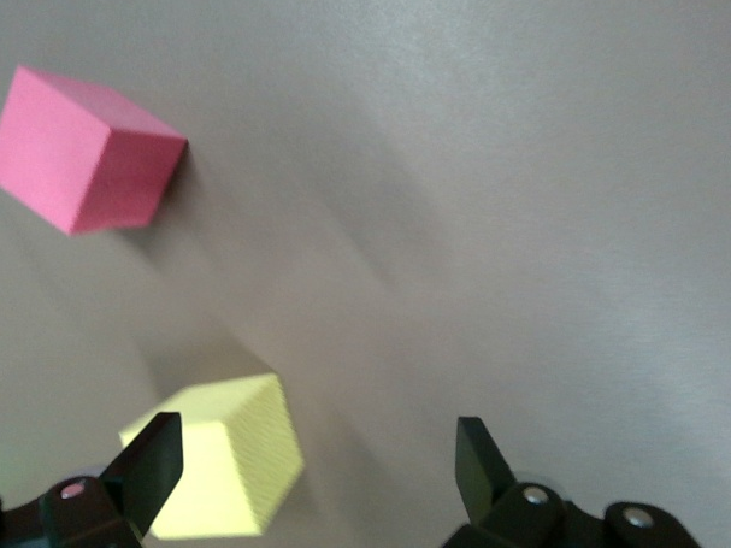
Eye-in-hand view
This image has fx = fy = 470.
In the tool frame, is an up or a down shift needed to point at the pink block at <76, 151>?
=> Up.
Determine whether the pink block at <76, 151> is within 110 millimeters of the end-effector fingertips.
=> Nope.
